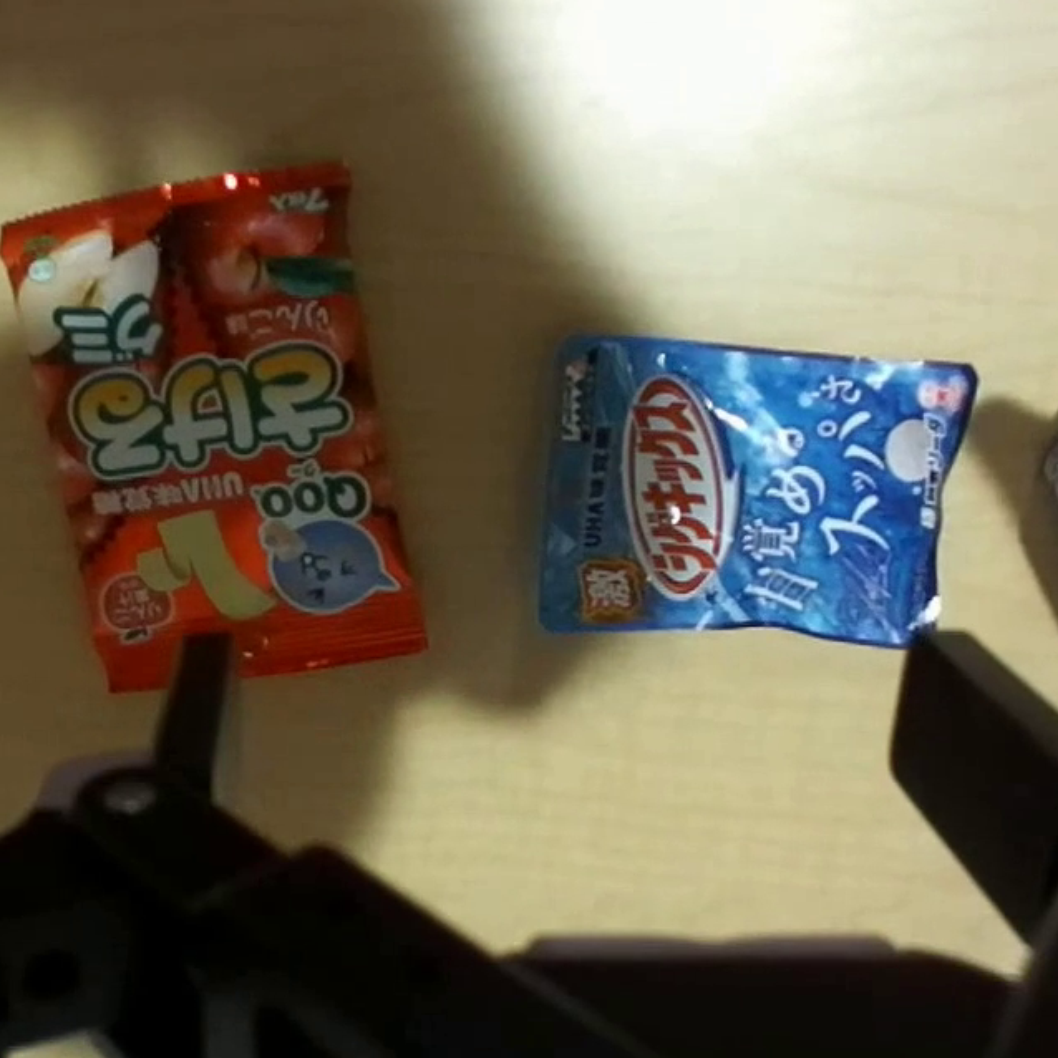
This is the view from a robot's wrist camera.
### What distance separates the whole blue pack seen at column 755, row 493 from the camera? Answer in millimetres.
354 mm

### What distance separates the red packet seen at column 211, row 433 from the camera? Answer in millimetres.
345 mm

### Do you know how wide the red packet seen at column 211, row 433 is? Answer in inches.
3.7 in

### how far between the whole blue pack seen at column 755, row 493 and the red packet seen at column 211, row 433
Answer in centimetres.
15.8 cm

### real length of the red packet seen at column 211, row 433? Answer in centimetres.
14.5 cm

